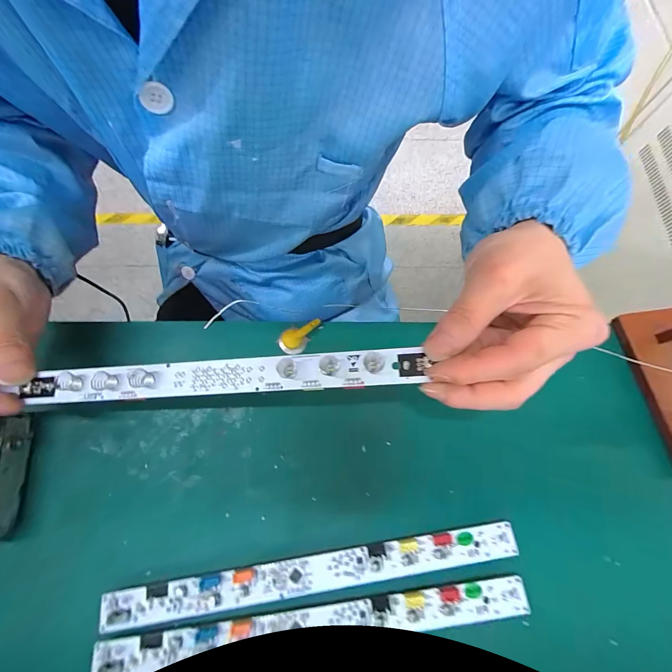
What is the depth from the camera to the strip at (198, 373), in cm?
19.1
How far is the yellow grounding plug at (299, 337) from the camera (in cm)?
28.1
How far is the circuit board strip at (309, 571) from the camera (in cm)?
22.2
